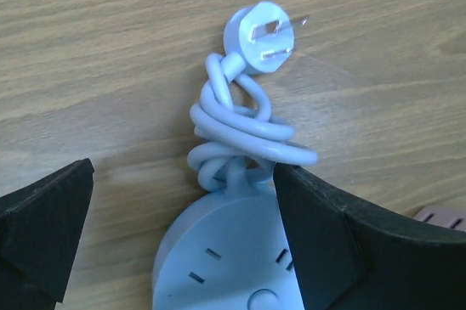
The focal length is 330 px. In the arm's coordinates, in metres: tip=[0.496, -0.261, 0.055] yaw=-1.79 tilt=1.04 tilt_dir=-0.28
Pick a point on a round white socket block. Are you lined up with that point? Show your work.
Round white socket block: pixel (223, 274)
Spot straight below the gripper: (179, 169)
Error right in the picture ≈ 0.018 m
Error up in the picture ≈ -0.047 m
Picture right, in the arm's axes = (cos(yaw), sin(yaw)) = (cos(-1.79), sin(-1.79)) = (-0.217, -0.976)
Picture up, in the arm's axes = (-sin(yaw), cos(yaw)) = (0.976, -0.217)
Move = error right * picture right + error up * picture up = 0.018 * (-0.217, -0.976) + (-0.047) * (0.976, -0.217) = (-0.050, -0.007) m
Goal = tip + move = (0.496, -0.261) + (-0.050, -0.007) = (0.446, -0.268) m
Distance to move = sqrt((-0.050)^2 + (-0.007)^2) = 0.050 m
Lined up (within 0.02 m)? 0.050 >= 0.02, so no
